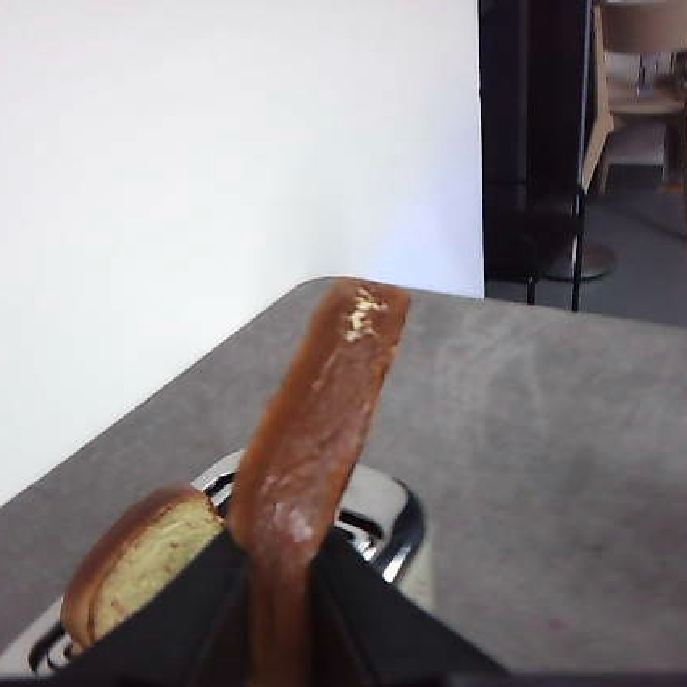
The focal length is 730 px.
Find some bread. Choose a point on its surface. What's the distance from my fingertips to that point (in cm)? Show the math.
Where the fingertips would meet: at (277, 535), depth ≈ 13.3 cm
Bread: at (313, 470), depth ≈ 11.0 cm
Ahead = object depth - fingertip depth = 11.0 - 13.3 = -2.3 cm
Right of the fingertips ≈ 0.5 cm
Down from the fingertips ≈ -1.4 cm
Distance = sqrt(ahead^2 + right^2 + down^2) = sqrt((-2.3)^2 + 0.5^2 + (-1.4)^2) = 2.7 cm
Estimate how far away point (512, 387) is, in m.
0.808
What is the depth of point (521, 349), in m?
0.870
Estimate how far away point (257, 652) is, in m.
0.111
